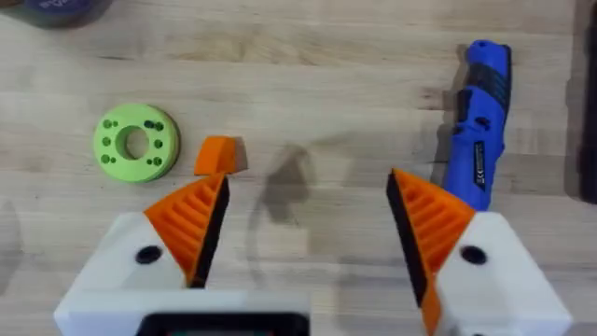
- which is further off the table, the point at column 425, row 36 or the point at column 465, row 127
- the point at column 465, row 127
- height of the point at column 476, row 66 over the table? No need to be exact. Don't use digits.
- one inch
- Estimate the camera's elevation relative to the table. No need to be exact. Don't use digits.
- fifteen inches
